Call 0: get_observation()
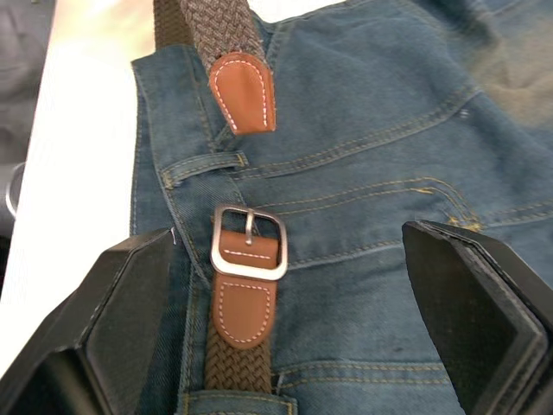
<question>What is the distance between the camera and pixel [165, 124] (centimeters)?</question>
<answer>20.4</answer>
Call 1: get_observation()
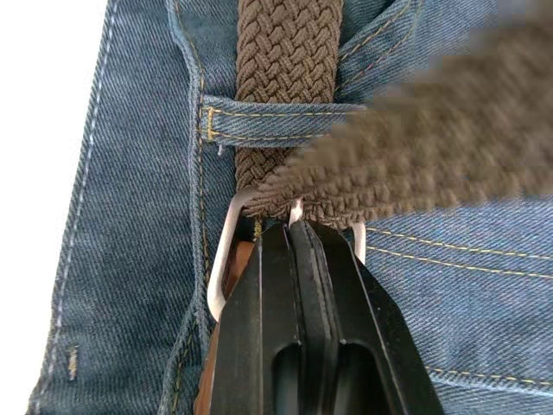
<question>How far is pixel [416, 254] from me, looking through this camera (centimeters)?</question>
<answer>11.6</answer>
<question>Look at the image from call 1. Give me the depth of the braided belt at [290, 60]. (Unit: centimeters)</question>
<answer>10.8</answer>
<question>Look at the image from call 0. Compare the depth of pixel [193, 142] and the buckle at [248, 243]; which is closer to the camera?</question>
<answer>buckle at [248, 243]</answer>
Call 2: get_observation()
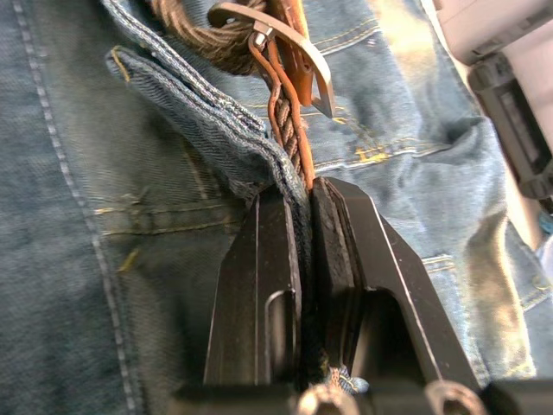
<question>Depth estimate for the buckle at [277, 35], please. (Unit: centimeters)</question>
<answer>10.1</answer>
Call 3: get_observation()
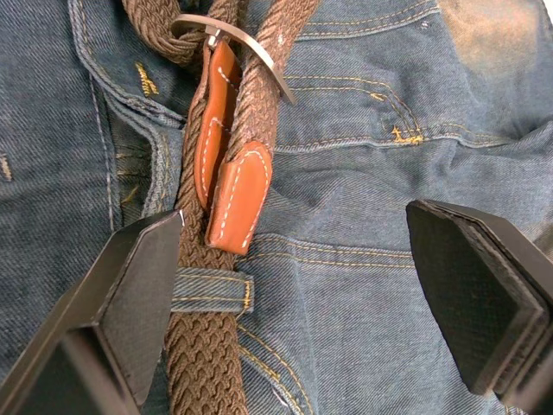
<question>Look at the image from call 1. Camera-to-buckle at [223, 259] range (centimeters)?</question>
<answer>9.5</answer>
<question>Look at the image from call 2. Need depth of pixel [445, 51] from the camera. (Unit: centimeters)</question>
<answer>35.3</answer>
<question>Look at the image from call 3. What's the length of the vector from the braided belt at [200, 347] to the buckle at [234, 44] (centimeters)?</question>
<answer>10.3</answer>
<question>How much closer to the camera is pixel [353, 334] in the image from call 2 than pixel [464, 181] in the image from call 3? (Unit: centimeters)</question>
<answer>14.0</answer>
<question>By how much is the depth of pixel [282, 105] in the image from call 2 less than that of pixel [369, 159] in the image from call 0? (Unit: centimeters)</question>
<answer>10.7</answer>
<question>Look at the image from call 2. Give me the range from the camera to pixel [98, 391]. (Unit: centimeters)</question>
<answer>9.2</answer>
